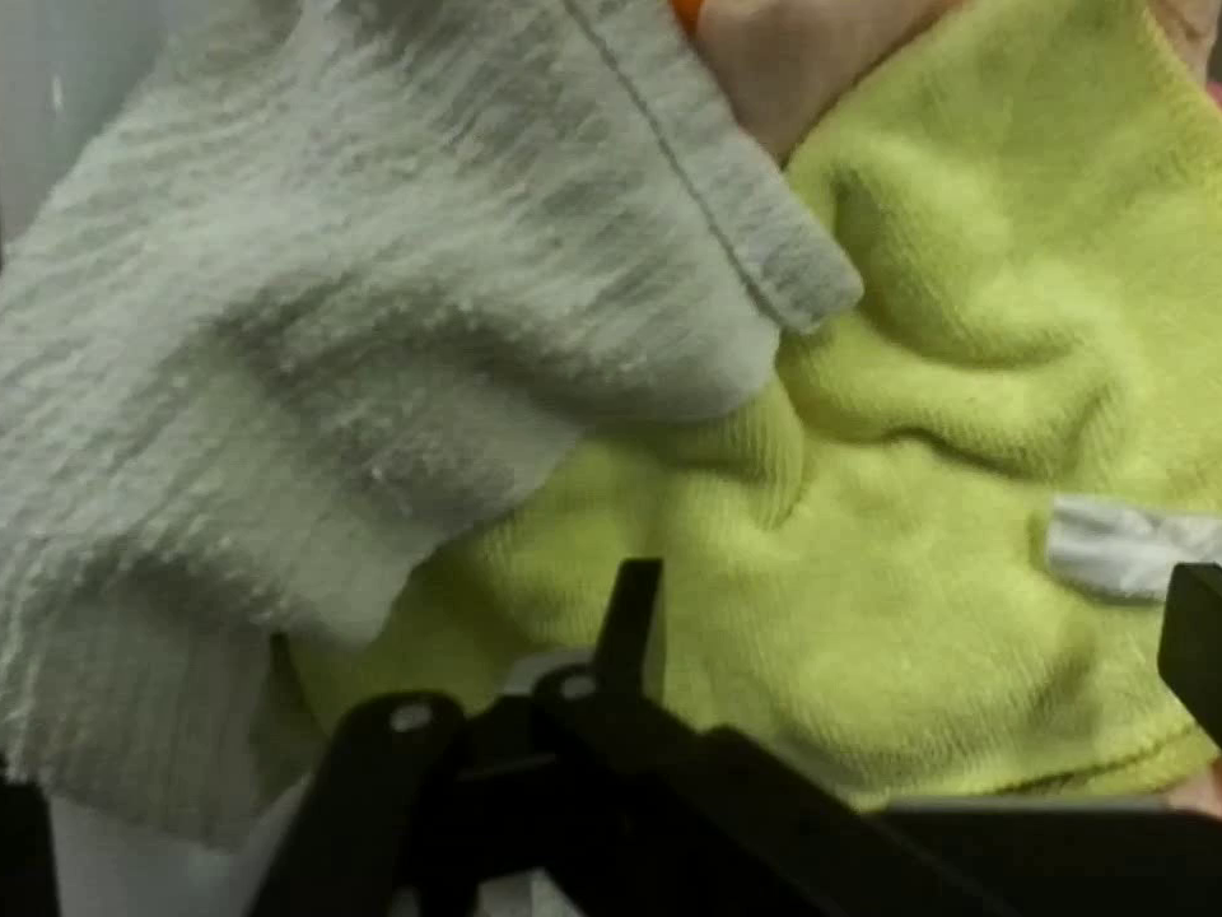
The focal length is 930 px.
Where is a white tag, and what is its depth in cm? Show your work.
Location: (1127, 543)
Edges: (1141, 602), (1156, 511)
Size in the image = √((1156 − 1141)² + (602 − 511)²) = 92 px
Real size ≈ 1.7 cm
Depth = focal length × real size / size in the image = 930 × 1.7 / 92 = 17.2 cm
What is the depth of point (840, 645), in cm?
18.1
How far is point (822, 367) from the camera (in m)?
0.18
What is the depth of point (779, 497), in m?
0.18
